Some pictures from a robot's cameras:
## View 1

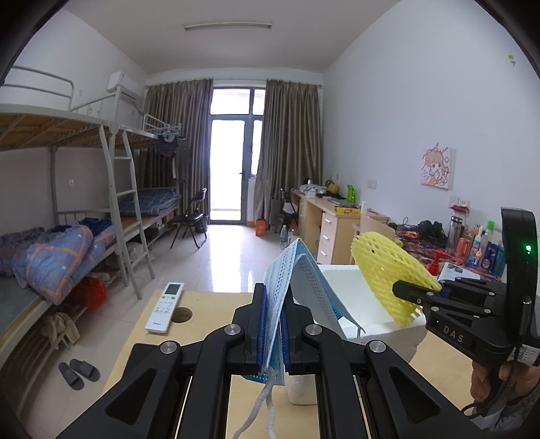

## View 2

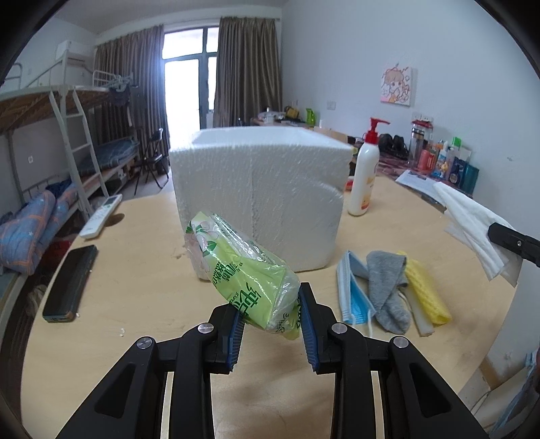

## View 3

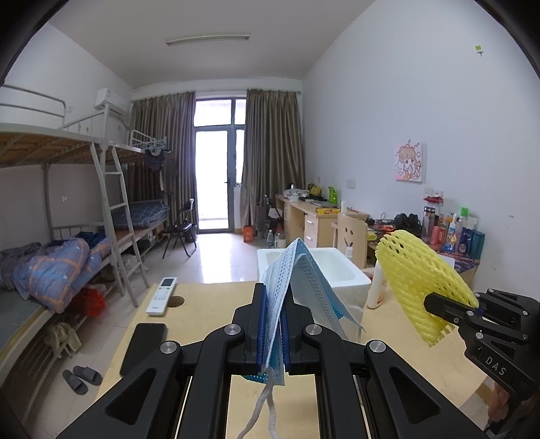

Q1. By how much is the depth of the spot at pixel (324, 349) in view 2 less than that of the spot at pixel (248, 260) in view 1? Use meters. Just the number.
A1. 2.37

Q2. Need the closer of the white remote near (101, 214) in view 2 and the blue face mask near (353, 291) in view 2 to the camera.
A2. blue face mask

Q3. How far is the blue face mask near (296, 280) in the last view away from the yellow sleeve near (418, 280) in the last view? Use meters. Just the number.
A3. 0.11

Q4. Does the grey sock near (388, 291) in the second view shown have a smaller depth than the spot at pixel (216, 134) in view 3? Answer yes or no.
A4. yes

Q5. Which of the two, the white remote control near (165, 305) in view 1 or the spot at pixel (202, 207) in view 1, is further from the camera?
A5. spot at pixel (202, 207) in view 1

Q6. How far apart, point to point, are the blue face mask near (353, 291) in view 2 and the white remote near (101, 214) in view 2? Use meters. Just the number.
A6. 0.50

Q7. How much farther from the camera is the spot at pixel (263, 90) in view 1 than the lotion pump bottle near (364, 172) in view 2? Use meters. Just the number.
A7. 2.82

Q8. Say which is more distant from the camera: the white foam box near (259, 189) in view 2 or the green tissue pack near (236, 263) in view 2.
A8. white foam box

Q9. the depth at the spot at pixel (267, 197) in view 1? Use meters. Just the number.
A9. 3.52

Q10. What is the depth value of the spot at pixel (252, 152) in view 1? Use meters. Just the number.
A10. 3.52

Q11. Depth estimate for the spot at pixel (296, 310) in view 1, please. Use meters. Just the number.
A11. 0.09

